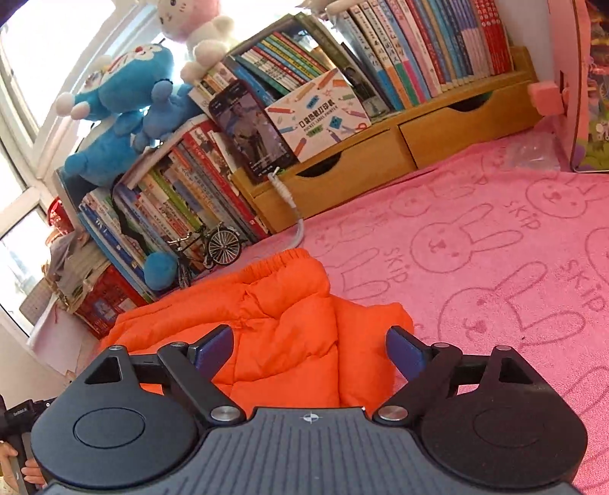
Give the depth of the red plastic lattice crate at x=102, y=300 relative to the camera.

0.600 metres.

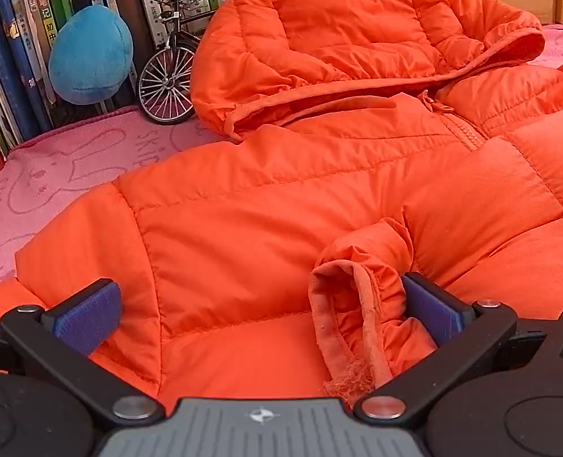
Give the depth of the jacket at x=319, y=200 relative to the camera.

0.168 metres.

